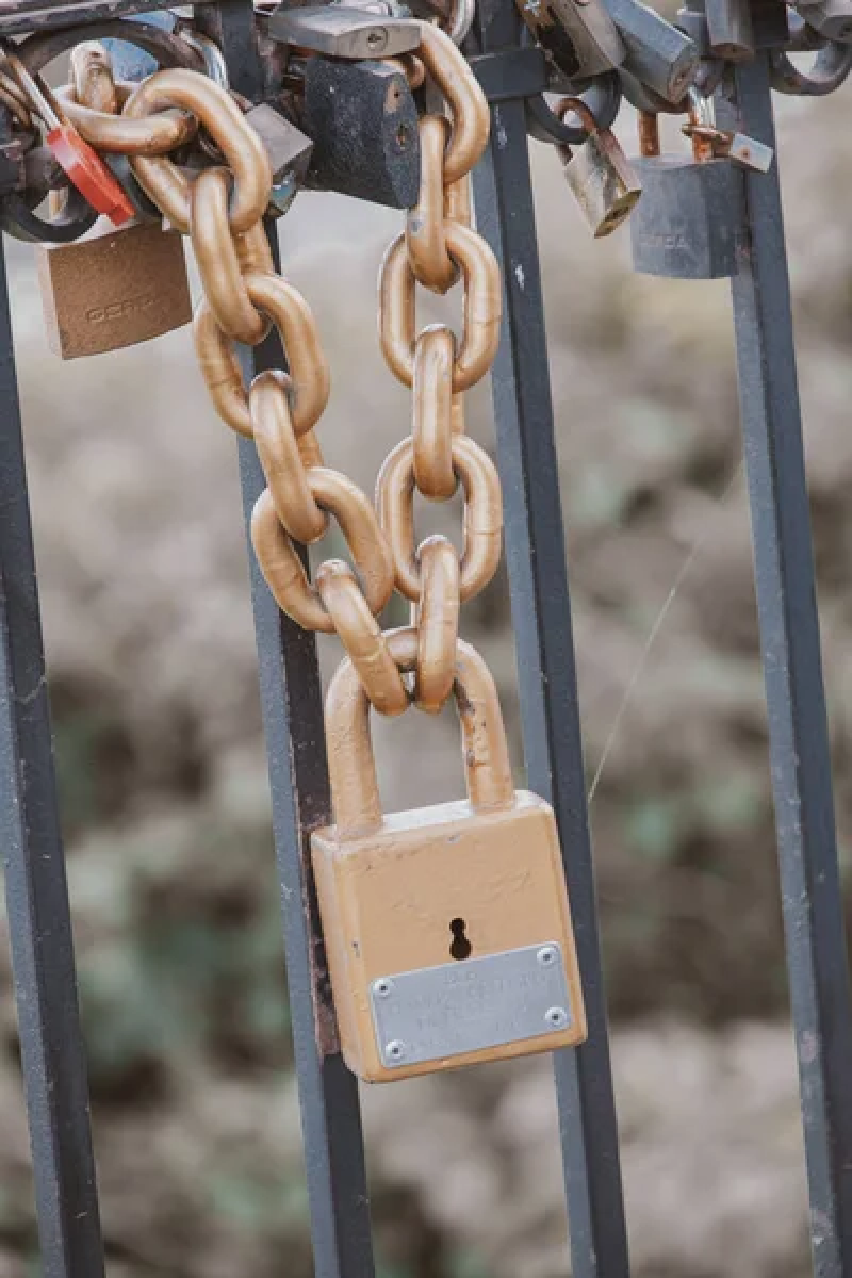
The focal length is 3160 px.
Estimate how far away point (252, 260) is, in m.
1.030
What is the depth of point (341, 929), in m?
1.060
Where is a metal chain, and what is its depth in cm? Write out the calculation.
Pixel: (305, 382)
Edges: (184, 69), (446, 695)
Size in the image = √((446 - 184)² + (695 - 69)²) = 679 px
Physical size ≈ 22.4 cm
Distance from the camera = focal length × physical size / size in the image = 3160 × 22.4 / 679 = 104.2 cm
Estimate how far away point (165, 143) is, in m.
1.033
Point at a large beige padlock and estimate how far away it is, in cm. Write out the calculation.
Pixel: (444, 902)
Edges: (401, 633), (469, 1063)
Size in the image = √((469 - 401)² + (1063 - 633)²) = 435 px
Physical size ≈ 14.8 cm
Distance from the camera = focal length × physical size / size in the image = 3160 × 14.8 / 435 = 107.5 cm
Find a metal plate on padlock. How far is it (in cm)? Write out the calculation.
Pixel: (469, 1004)
Edges: (375, 1027), (567, 982)
Size in the image = √((567 - 375)² + (1027 - 982)²) = 197 px
Physical size ≈ 6.7 cm
Distance from the camera = focal length × physical size / size in the image = 3160 × 6.7 / 197 = 107.5 cm
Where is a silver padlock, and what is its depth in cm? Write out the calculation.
Pixel: (686, 207)
Edges: (691, 105), (693, 277)
Size in the image = √((693 - 691)² + (277 - 105)²) = 172 px
Physical size ≈ 6.8 cm
Distance from the camera = focal length × physical size / size in the image = 3160 × 6.8 / 172 = 124.9 cm
